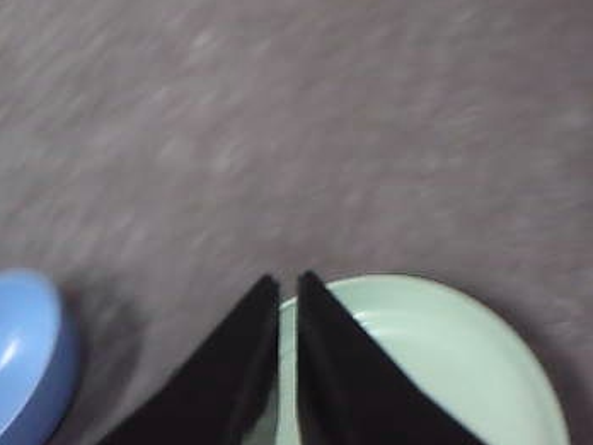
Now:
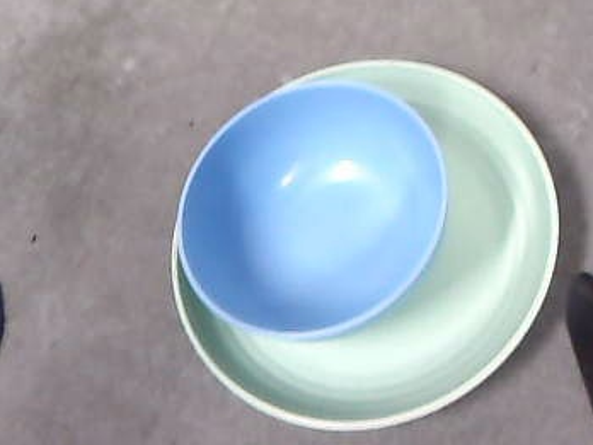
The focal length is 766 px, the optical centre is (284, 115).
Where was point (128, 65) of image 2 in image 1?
[108, 316]
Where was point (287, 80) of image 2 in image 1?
hidden
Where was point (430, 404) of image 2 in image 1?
out of view
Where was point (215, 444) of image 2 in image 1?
out of view
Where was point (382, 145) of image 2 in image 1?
hidden
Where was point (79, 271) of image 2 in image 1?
out of view
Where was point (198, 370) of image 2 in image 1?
out of view
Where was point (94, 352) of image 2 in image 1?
out of view
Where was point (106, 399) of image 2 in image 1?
out of view
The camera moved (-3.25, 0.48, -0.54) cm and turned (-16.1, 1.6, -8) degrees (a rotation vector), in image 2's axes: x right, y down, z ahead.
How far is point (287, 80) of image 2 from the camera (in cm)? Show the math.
In image 1: hidden, so can't triangulate
Depth by eye ≈ 47.8 cm
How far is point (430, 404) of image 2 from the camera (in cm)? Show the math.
In image 1: out of view, so can't triangulate
Depth by eye ≈ 33.6 cm
